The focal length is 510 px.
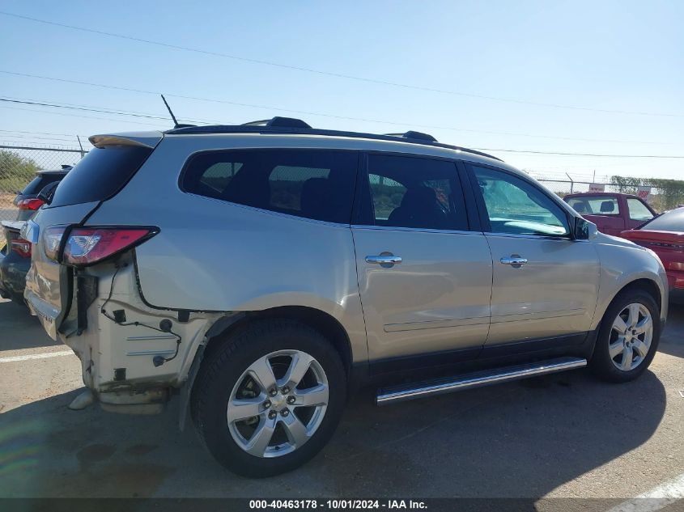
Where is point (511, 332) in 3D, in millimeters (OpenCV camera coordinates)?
(1236, 559, 3717)

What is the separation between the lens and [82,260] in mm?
2486

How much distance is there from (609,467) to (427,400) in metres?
1.33

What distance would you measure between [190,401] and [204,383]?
156mm

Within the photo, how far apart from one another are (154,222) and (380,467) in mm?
1888

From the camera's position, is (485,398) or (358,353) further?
(485,398)

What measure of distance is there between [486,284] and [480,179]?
80cm

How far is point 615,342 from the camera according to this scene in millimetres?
4359

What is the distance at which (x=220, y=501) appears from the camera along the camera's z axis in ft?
8.68

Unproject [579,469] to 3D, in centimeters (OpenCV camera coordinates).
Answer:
(142, 128, 305)

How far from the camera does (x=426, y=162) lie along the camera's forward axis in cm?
354

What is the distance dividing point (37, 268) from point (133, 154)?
0.94 meters

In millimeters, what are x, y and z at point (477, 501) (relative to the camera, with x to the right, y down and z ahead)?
(722, 1302, 2713)

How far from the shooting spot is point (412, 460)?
3.11m

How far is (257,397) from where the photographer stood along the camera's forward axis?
280cm

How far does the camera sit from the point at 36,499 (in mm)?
2627

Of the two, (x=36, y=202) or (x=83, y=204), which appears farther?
(x=36, y=202)

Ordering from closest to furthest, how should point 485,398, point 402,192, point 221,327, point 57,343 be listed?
point 221,327 < point 402,192 < point 485,398 < point 57,343

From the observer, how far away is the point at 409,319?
3195mm

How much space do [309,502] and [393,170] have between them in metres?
2.06

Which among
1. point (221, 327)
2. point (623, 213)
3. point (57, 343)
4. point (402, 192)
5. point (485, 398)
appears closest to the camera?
point (221, 327)

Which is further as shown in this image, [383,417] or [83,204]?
[383,417]

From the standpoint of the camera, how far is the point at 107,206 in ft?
8.38
